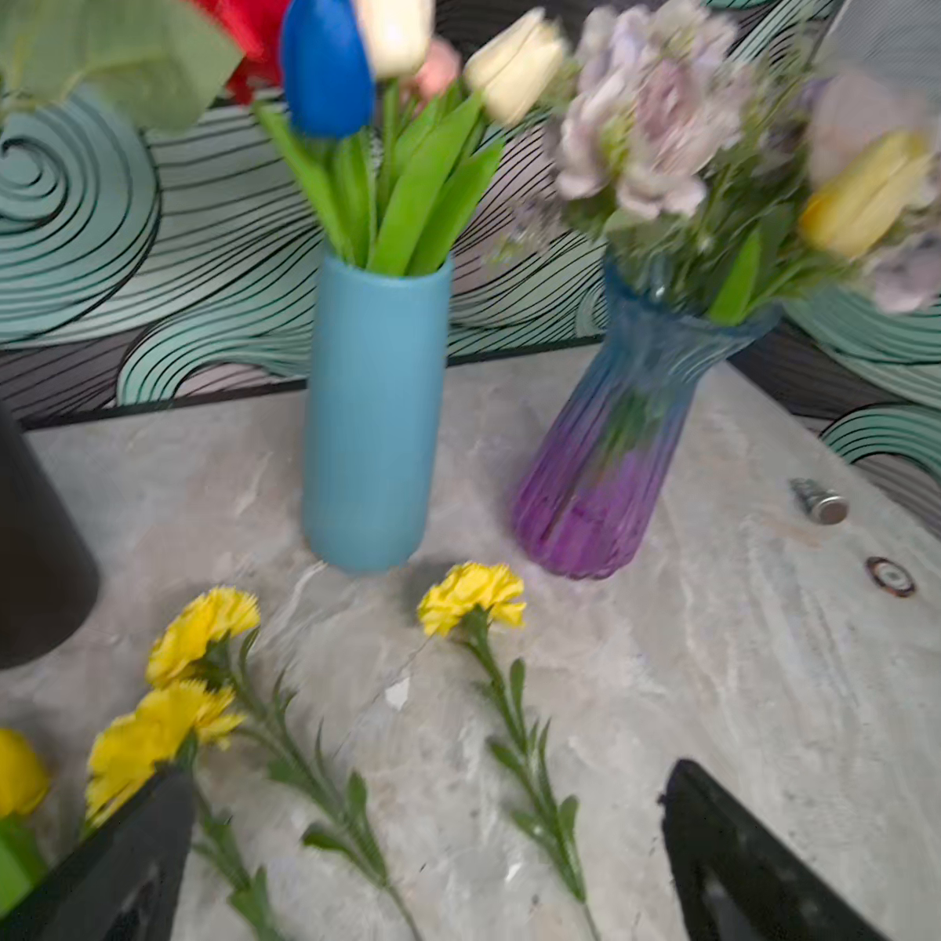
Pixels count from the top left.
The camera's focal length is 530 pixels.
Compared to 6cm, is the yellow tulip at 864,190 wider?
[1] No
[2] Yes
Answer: 1
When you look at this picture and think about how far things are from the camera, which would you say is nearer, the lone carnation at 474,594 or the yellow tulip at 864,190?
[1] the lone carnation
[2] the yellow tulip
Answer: 2
